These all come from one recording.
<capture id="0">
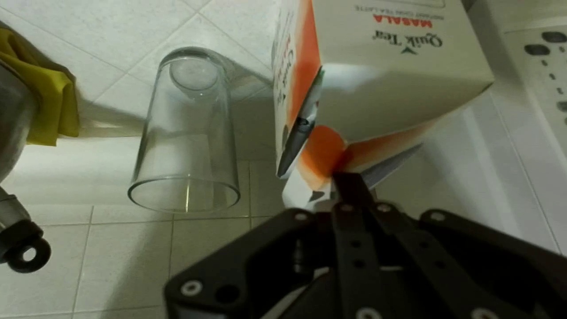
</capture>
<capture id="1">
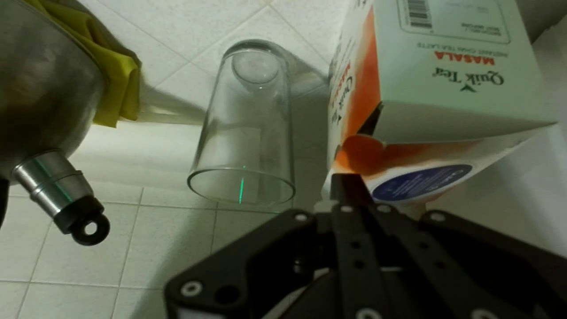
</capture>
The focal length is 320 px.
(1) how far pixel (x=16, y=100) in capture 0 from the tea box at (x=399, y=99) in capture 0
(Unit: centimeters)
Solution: about 31.2 cm
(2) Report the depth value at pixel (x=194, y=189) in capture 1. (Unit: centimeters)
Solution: about 26.7 cm
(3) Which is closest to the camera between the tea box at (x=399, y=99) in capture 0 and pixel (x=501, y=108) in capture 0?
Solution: the tea box at (x=399, y=99) in capture 0
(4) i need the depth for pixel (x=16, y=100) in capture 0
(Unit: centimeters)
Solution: about 28.1 cm
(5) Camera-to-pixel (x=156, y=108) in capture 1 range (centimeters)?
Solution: about 41.0 cm
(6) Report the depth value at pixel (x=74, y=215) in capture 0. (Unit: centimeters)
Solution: about 45.4 cm
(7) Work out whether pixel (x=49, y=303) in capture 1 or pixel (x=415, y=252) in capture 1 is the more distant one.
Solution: pixel (x=49, y=303) in capture 1
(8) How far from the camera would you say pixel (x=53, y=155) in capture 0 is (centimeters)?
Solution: about 44.0 cm
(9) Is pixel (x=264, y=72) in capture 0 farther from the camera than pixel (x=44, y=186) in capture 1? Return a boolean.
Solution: true
